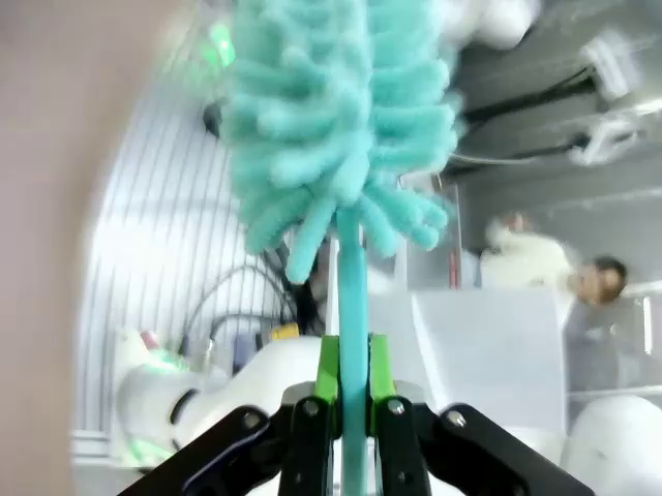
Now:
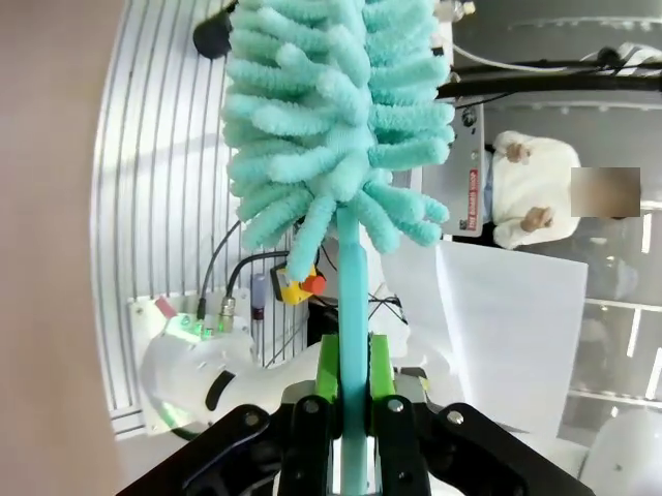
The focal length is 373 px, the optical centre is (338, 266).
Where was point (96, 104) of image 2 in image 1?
[117, 148]
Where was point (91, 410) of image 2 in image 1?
[58, 419]
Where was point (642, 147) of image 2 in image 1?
[634, 235]
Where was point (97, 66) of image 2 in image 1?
[122, 119]
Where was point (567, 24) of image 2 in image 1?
[550, 132]
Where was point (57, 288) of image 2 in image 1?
[52, 289]
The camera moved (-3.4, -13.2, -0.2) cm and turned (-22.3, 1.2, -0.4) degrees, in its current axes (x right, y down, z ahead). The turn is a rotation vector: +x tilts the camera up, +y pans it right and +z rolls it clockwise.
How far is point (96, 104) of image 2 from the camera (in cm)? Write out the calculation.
Match in image 1: (117, 148)
Lens distortion: too large to triangulate
Estimated depth ≈ 33.9 cm
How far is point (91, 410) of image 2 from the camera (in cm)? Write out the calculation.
Match in image 1: (58, 419)
Lens distortion: too large to triangulate
Estimated depth ≈ 35.9 cm
